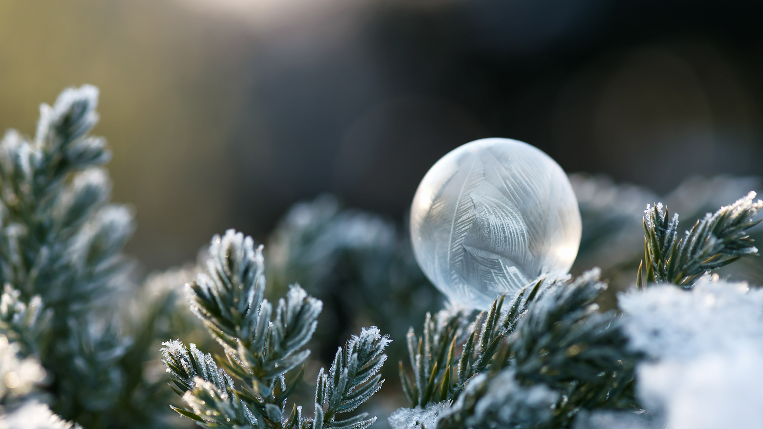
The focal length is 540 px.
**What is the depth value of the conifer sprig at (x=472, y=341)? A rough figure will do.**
Around 11 cm

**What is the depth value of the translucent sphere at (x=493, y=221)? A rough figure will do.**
Around 11 cm

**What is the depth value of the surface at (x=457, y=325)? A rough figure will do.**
Around 12 cm

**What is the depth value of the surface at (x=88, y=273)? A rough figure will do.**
Around 16 cm

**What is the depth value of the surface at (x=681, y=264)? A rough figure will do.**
Around 10 cm

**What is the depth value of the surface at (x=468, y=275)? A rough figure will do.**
Around 12 cm

